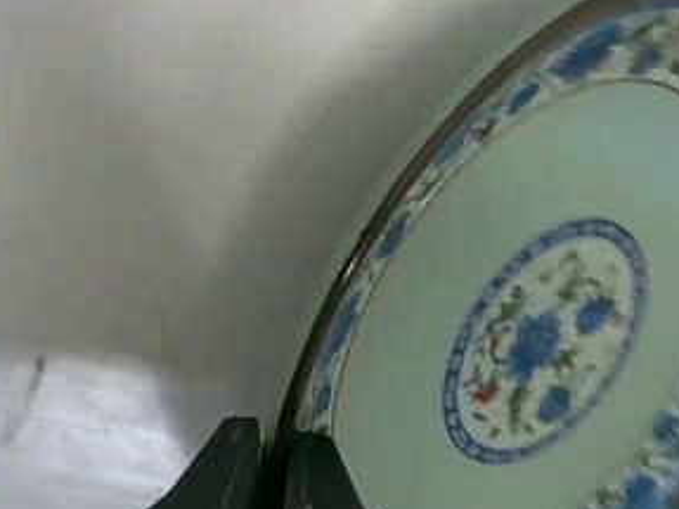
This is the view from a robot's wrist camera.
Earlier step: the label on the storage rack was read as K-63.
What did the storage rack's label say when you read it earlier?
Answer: K-63
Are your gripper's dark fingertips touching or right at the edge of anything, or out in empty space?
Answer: Right at an object's rim
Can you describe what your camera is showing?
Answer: A pale green plate with blue flowers around its border and in a central oval is seen at an angle against a whitish surface, with dark gripper fingertips at its rim.
Which one is more in the foreground, the patterned plate at (561, 337) or the spot at pixel (76, 484)?
Answer: the spot at pixel (76, 484)
Could you estimate how far the spot at pixel (31, 505) is from the camera?
Answer: approximately 5.9 inches
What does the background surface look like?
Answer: It is a plain, pale grey-white surface with soft shadows and a brighter patch.
Does the spot at pixel (453, 474) appear closer to the camera than the spot at pixel (171, 306) in this picture?
Answer: nope
